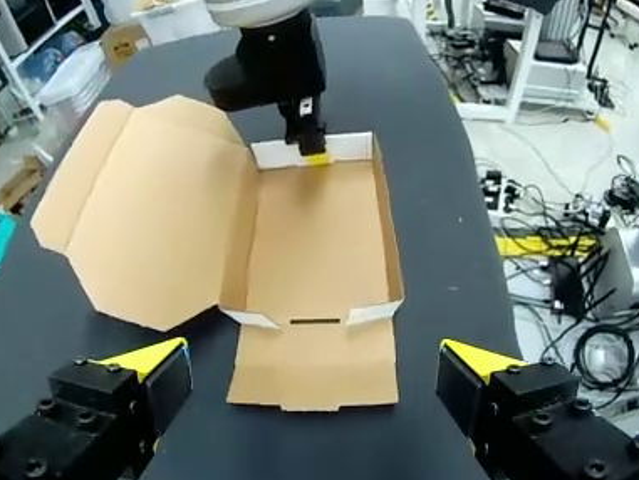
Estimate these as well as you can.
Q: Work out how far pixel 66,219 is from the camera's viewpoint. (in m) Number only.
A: 0.232
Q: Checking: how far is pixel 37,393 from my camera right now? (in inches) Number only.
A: 10.9
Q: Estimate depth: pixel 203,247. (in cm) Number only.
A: 29.6
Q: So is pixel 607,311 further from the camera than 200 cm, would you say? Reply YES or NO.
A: NO
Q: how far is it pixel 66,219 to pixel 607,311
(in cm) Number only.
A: 127.0
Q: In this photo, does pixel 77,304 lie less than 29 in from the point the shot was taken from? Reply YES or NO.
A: YES
